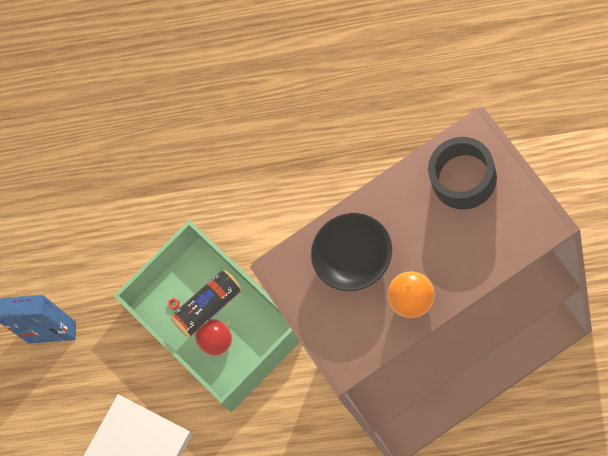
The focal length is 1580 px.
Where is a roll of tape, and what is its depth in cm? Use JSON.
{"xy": [454, 151], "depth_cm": 234.2}
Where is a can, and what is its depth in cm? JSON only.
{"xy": [205, 303], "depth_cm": 285.6}
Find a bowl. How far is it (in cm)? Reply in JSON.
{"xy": [351, 252], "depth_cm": 234.2}
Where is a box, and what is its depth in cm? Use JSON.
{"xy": [36, 319], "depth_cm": 286.2}
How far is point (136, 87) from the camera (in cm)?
411.2
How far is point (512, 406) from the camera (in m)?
2.786
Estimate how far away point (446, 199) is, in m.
2.308
